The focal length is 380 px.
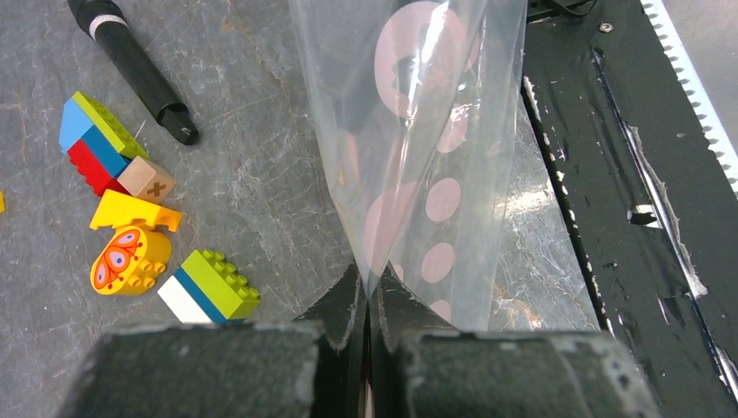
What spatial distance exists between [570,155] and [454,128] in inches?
3.78

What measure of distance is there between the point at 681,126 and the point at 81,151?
0.528m

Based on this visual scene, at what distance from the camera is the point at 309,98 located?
0.359m

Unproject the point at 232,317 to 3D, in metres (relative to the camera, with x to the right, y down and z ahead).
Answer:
(-0.113, 0.085, 0.299)

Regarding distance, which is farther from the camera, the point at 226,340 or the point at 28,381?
the point at 28,381

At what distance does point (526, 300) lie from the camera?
0.285 meters

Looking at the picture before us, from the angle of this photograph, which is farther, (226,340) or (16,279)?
(16,279)

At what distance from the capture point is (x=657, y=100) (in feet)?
0.982

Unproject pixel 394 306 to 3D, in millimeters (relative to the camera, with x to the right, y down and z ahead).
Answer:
(5, 22, 88)

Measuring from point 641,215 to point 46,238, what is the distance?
0.549 metres

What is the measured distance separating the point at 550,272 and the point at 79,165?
432mm

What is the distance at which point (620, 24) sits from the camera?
320 millimetres

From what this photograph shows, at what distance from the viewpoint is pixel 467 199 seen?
309 mm

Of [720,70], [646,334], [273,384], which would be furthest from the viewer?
[720,70]

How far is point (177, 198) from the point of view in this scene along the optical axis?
0.364m

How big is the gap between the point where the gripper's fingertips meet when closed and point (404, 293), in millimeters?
53

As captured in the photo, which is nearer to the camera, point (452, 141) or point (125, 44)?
point (452, 141)

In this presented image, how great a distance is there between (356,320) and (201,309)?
26.1 cm

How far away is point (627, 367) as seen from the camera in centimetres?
3.2

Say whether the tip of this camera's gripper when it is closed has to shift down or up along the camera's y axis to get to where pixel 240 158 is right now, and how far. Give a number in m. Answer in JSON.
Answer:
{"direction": "up", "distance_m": 0.069}

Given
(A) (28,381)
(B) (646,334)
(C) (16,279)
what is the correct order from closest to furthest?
(B) (646,334)
(A) (28,381)
(C) (16,279)

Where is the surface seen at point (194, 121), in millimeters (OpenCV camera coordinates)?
(-184, -91, 382)

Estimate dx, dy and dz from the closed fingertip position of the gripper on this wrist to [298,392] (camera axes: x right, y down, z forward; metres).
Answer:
(-0.005, -0.003, -0.117)

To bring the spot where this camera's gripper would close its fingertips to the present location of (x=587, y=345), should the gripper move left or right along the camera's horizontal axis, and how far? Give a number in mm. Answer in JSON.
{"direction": "right", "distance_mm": 21}

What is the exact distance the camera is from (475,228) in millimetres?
304

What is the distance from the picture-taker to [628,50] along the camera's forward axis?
313mm

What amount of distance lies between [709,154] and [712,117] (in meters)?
0.032
